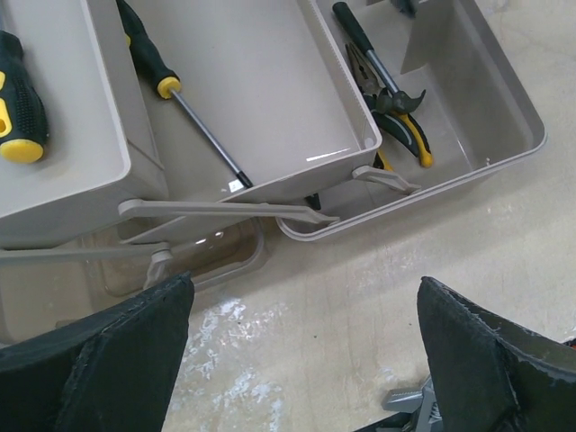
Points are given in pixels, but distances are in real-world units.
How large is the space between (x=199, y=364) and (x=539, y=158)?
396mm

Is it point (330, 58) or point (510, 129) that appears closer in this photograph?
point (330, 58)

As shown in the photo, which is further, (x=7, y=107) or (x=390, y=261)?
(x=390, y=261)

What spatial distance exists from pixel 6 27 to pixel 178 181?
13.4 centimetres

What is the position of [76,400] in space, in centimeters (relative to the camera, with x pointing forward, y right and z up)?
(8.0, -4.2, -3.6)

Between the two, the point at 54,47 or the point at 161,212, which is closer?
the point at 161,212

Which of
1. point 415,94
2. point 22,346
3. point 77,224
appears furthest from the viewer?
point 415,94

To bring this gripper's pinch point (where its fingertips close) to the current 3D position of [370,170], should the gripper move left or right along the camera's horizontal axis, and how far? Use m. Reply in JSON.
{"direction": "right", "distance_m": 0.046}

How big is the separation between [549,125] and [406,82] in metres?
0.157

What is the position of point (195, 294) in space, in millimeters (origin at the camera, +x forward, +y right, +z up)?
(391, -90, -78)

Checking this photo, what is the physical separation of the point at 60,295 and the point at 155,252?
22.5cm

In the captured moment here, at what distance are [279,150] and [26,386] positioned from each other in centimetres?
22.5

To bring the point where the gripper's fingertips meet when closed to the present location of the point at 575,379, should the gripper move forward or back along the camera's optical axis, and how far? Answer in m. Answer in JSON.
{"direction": "back", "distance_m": 0.095}

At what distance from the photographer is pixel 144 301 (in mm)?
114

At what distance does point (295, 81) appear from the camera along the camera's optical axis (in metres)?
0.288

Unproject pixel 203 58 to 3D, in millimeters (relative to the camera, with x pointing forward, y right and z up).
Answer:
(306, -64, 121)

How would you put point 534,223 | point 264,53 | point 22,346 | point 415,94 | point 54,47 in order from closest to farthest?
point 22,346 → point 54,47 → point 264,53 → point 534,223 → point 415,94

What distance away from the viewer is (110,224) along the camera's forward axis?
0.207 meters

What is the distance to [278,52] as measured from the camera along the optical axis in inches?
11.67

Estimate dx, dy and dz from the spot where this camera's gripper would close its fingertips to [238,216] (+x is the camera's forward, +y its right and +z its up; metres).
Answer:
(0.090, -0.037, 0.025)

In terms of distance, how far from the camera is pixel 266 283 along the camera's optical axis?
38.3cm

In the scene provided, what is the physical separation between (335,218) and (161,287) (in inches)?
7.40

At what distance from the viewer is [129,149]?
173mm

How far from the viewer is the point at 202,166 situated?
283mm

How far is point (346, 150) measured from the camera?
268 mm

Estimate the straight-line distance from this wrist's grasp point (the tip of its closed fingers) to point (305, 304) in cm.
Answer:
23.3

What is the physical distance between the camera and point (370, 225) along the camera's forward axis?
0.381m
